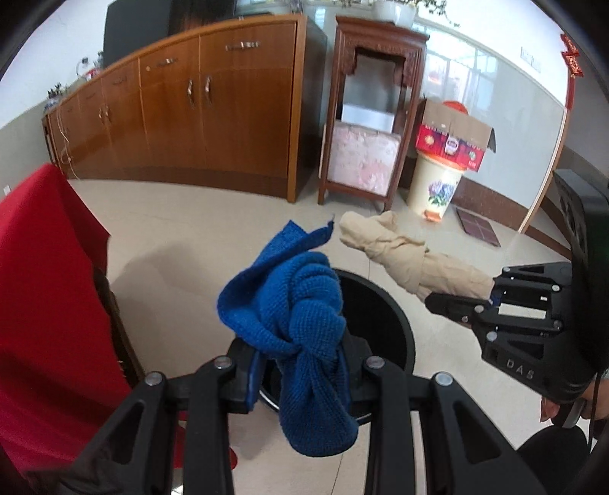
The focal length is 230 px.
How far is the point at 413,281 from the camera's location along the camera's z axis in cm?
16.2

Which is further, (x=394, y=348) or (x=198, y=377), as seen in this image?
(x=394, y=348)

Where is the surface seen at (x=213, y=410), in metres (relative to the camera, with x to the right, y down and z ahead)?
(-0.024, 0.043, 0.053)

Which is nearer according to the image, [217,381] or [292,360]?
[217,381]

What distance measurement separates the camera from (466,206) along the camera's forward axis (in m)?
1.125

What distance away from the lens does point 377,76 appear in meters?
0.808

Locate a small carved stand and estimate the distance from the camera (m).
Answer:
(373, 110), 0.791 m

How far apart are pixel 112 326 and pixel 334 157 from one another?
900 millimetres

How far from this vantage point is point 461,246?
850mm

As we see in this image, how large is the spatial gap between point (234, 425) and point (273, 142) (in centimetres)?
88.9

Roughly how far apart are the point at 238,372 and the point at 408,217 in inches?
41.69

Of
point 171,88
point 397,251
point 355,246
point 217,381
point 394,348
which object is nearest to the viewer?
point 217,381

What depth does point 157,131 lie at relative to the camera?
0.843 metres

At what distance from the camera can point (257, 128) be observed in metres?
0.768

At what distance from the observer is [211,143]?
851 millimetres

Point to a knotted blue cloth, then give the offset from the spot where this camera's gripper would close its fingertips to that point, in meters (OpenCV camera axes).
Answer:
(292, 305), offset (-0.002, -0.016, -0.037)

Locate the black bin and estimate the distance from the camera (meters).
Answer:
(396,316), 0.315 meters

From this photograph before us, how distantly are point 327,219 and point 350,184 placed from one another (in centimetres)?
17.6

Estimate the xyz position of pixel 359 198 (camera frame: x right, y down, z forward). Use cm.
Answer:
(28.3, -28.2, 102.9)

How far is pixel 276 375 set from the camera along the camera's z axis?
0.444 meters
